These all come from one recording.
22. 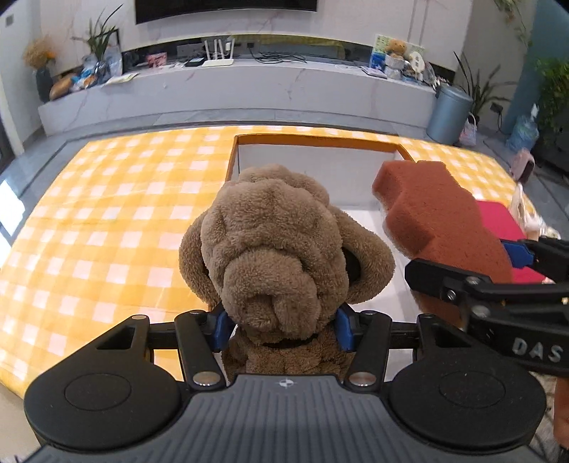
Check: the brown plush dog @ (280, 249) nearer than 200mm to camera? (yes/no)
yes
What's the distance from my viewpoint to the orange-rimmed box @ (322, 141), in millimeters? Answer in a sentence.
The distance between the lens and the orange-rimmed box @ (322, 141) is 308mm.
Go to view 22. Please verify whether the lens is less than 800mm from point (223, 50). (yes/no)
no
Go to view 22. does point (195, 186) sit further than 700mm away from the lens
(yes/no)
no
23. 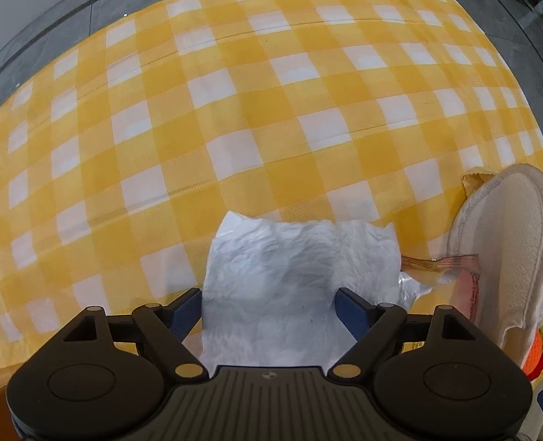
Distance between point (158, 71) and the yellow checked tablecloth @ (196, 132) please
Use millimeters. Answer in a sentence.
The real-world distance between point (158, 71) and the yellow checked tablecloth @ (196, 132) is approximately 95mm.
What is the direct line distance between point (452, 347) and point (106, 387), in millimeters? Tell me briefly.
The Euclidean distance from point (452, 347) to point (106, 387) measures 97mm.
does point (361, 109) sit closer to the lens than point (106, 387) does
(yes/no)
no
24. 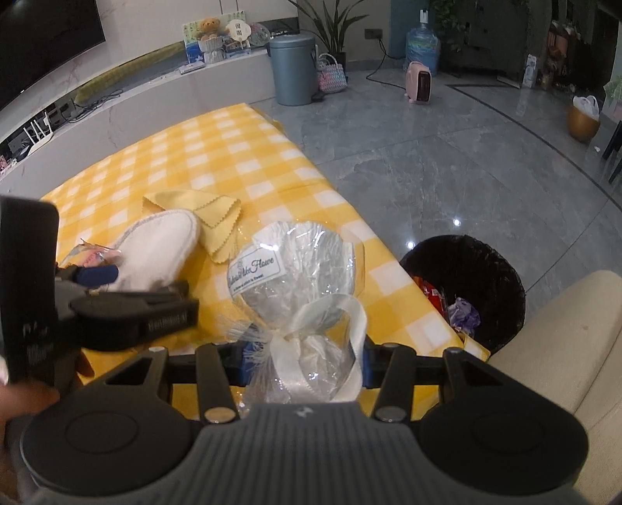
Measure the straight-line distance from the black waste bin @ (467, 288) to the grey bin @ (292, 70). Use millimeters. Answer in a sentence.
The vector from the black waste bin @ (467, 288) to the grey bin @ (292, 70) has a length of 1358mm.
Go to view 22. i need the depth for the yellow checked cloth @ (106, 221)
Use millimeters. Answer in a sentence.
The yellow checked cloth @ (106, 221) appears at a camera distance of 354mm.
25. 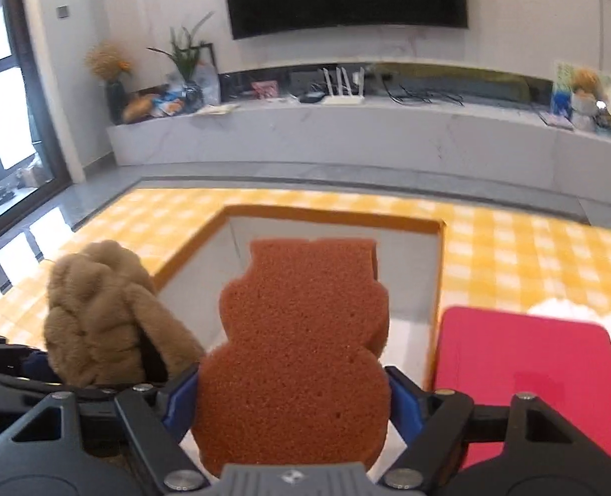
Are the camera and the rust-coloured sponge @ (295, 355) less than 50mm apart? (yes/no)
no
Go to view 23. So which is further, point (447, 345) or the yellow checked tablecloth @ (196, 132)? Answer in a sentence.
Of point (447, 345) and the yellow checked tablecloth @ (196, 132), the camera is farther from the yellow checked tablecloth @ (196, 132).
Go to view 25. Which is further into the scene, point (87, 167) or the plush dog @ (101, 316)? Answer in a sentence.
Of the two, point (87, 167) and the plush dog @ (101, 316), the farther is point (87, 167).
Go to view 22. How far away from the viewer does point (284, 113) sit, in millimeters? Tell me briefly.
The distance between the lens and point (284, 113) is 1548mm.
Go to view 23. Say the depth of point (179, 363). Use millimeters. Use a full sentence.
The distance from the camera to point (179, 363) comes out to 65mm.
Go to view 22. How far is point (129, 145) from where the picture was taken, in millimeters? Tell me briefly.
Point (129, 145) is at a depth of 504mm.
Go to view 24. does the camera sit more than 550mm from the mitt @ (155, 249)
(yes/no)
no
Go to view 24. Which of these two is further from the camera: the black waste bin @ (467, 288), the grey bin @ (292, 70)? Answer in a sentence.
Seen from the camera, of the black waste bin @ (467, 288) and the grey bin @ (292, 70) the further one is the grey bin.
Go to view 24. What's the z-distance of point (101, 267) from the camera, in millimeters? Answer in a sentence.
Seen from the camera, point (101, 267) lies at a depth of 210mm.
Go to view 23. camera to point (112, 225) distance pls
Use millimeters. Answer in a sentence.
Seen from the camera, point (112, 225) lies at a depth of 215mm.
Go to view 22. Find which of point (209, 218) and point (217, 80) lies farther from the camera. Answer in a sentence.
Comparing point (209, 218) with point (217, 80), the object at greater depth is point (217, 80).
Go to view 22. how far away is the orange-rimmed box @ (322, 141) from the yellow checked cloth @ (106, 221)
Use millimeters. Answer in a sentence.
The 3D distance between the yellow checked cloth @ (106, 221) and the orange-rimmed box @ (322, 141) comes to 346mm.
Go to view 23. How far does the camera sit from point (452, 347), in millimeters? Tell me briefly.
The depth of point (452, 347) is 62mm.
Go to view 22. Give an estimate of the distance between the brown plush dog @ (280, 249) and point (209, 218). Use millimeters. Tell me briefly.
The brown plush dog @ (280, 249) and point (209, 218) are 32mm apart.
